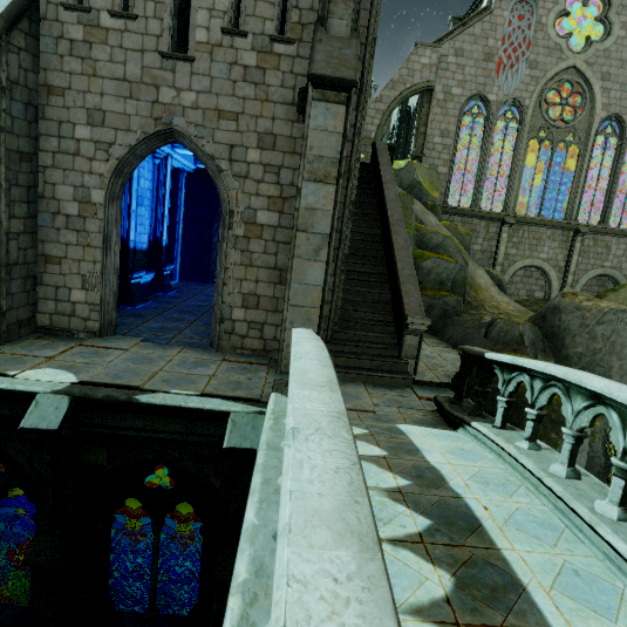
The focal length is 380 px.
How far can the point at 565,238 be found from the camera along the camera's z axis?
2430 cm

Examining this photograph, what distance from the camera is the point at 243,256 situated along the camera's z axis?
8798 millimetres

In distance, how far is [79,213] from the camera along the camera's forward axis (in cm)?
848

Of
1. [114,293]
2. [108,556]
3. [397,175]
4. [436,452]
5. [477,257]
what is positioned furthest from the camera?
[477,257]

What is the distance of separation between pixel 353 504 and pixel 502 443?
435 centimetres

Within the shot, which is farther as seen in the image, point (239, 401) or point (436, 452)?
point (239, 401)

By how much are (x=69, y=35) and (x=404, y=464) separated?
10.5 m

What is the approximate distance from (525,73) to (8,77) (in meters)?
26.4

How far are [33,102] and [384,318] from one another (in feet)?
30.5

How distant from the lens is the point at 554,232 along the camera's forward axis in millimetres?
24201

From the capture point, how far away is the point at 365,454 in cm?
491

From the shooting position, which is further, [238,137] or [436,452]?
[238,137]

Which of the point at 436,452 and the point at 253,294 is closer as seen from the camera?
the point at 436,452

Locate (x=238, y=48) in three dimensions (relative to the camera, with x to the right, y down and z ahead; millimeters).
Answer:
(-1626, -5759, 7893)

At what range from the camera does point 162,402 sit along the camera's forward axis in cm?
644

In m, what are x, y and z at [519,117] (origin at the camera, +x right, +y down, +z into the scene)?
(12.98, -12.34, 23.09)

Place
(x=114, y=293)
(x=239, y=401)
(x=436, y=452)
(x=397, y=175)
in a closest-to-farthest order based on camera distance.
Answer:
1. (x=436, y=452)
2. (x=239, y=401)
3. (x=114, y=293)
4. (x=397, y=175)

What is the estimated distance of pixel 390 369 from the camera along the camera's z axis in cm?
872

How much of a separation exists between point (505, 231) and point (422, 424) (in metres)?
21.2

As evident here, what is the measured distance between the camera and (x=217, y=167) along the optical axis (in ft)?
27.5

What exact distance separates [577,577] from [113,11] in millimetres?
11560

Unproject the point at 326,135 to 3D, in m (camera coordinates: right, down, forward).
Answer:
(0.26, -3.57, 7.35)

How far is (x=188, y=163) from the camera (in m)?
17.0
